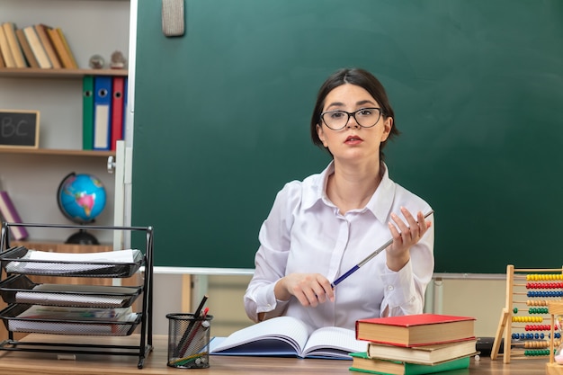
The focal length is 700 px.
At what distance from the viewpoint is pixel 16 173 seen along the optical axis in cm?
426

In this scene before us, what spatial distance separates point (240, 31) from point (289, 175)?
0.57 m

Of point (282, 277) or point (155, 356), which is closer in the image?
point (155, 356)

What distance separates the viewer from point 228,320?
338 centimetres

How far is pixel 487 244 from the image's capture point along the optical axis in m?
2.58

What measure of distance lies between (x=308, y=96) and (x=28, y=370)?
153 centimetres

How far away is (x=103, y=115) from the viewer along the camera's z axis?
3.93 meters

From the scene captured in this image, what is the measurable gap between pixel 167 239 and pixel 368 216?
851mm

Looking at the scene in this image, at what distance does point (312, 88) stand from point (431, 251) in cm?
82

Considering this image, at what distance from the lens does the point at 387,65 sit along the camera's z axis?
2.57m

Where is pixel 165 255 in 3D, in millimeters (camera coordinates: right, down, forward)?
(-440, 258, 2625)

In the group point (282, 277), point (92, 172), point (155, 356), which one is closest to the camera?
point (155, 356)

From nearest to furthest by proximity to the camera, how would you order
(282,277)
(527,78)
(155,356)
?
(155,356), (282,277), (527,78)

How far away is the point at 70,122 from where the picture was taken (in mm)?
4223

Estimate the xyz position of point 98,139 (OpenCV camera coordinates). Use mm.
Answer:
(-1039, -271, 3947)

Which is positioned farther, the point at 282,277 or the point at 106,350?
the point at 282,277

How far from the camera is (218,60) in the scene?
260 centimetres

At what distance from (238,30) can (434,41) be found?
725 mm

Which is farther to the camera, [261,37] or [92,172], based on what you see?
[92,172]

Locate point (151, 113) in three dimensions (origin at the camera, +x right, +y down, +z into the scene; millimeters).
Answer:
(-489, -278, 2619)

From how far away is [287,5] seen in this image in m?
2.59

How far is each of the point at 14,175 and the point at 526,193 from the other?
3.05 metres

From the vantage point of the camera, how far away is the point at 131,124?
8.60 feet
